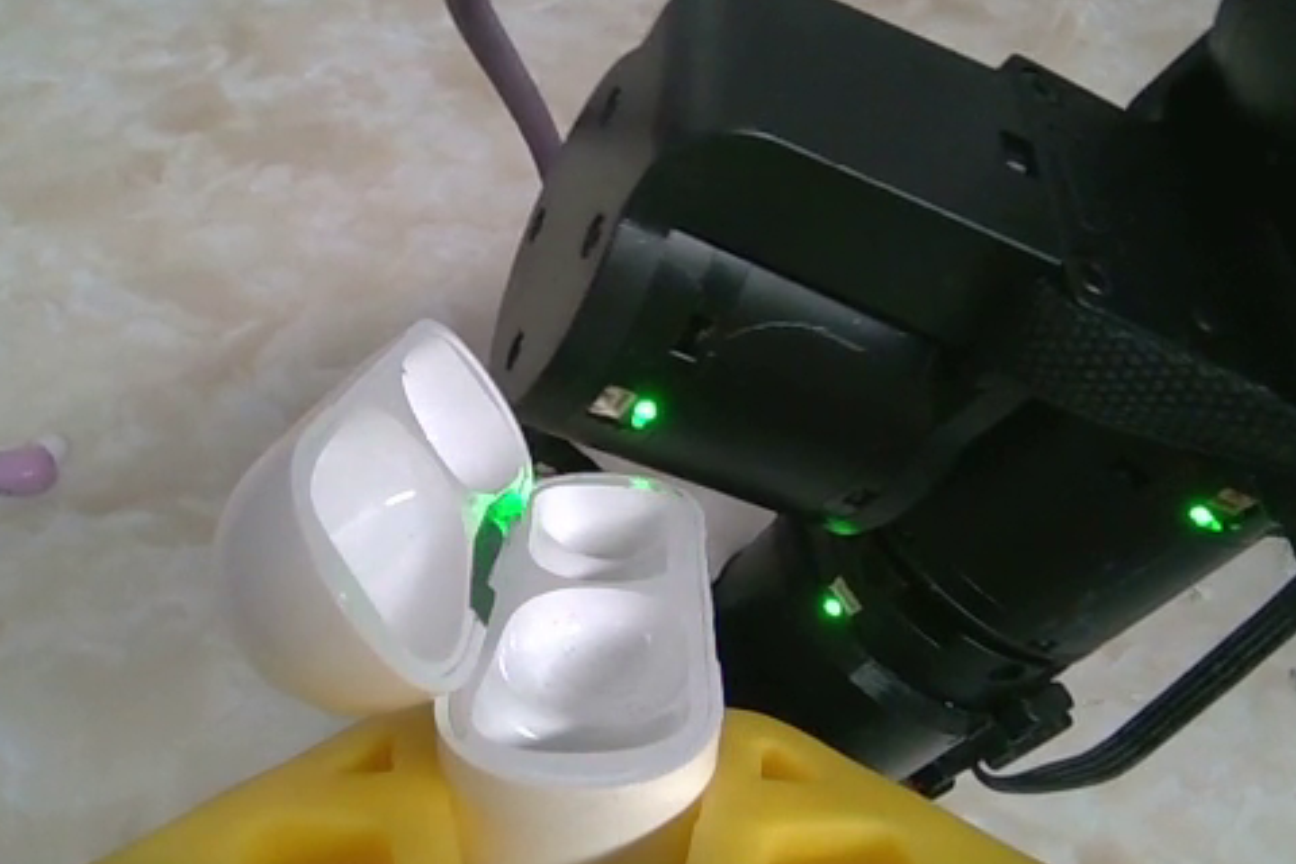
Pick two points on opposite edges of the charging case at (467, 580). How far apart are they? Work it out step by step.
True size ≈ 3.7 cm
Endpoints: (274, 447), (712, 749)
Apparent size = √((712 - 274)² + (749 - 447)²) = 532 px
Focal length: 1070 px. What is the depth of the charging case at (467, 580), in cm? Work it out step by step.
Distance from the camera = focal length × true size / apparent size = 1070 × 3.7 / 532 = 7.4 cm
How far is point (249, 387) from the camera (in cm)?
38.7
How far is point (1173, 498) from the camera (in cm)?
15.0
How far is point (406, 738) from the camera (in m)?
0.081
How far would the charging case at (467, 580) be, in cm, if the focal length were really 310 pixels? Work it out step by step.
Distance from the camera = focal length × true size / apparent size = 310 × 3.7 / 532 = 2.2 cm
